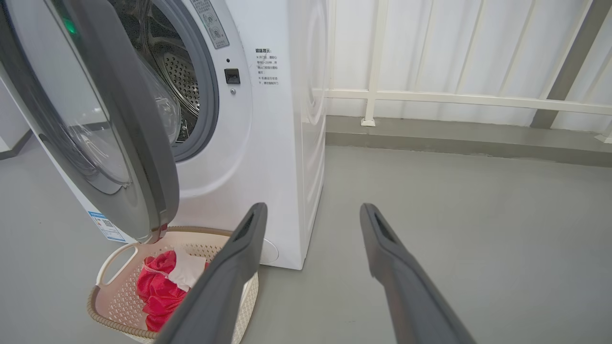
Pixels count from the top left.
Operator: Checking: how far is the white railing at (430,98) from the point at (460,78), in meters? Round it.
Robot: 0.15 meters
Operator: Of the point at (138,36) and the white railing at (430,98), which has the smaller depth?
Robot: the point at (138,36)
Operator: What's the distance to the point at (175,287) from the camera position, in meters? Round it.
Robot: 0.43 meters
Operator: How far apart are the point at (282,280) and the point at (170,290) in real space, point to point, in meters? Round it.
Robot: 0.24 meters
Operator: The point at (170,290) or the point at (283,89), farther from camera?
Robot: the point at (170,290)
